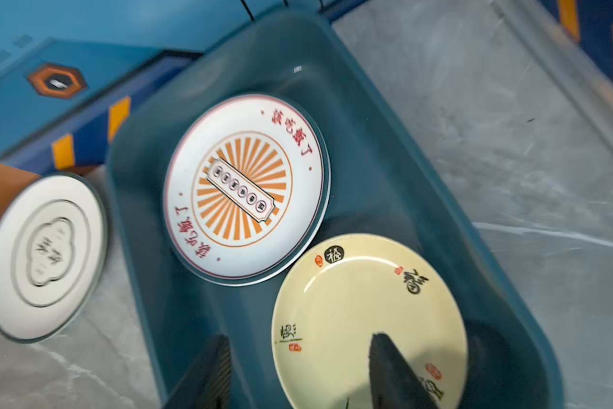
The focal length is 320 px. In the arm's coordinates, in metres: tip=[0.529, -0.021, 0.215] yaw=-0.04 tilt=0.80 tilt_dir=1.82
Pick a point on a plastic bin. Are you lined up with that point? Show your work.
Plastic bin: pixel (387, 187)
Going straight down, the gripper lands at: (365, 302)
Gap right in the picture ≈ 0.024 m
Gap up in the picture ≈ 0.094 m
Picture right, in the arm's axes = (cos(yaw), sin(yaw)) = (cos(-0.04), sin(-0.04)) = (0.999, -0.040)
Picture up, in the arm's axes = (-sin(yaw), cos(yaw)) = (0.040, 0.999)
Move = gap right × picture right + gap up × picture up = 0.024 × (0.999, -0.040) + 0.094 × (0.040, 0.999) = (0.028, 0.093) m
Target = tip + move = (0.529, -0.021) + (0.028, 0.093) = (0.557, 0.072) m
Distance to move = √(0.028² + 0.093²) = 0.097 m
Lined up (within 0.02 m)? 0.097 ≥ 0.02, so no
